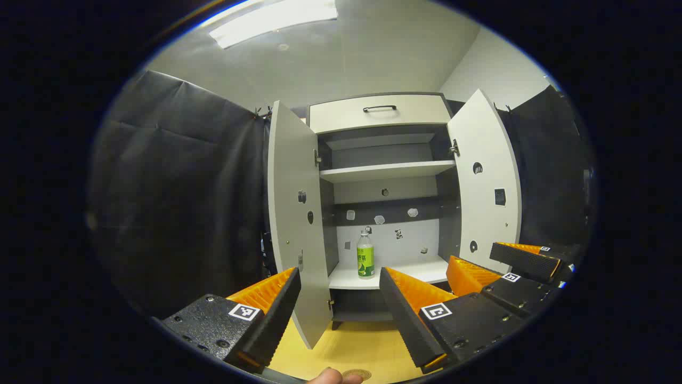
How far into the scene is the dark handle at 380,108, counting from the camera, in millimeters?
502
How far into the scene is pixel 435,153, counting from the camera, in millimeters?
642
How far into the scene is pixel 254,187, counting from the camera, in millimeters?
833
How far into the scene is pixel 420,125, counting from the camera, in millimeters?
483
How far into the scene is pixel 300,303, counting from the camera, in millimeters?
317
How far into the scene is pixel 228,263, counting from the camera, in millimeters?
562
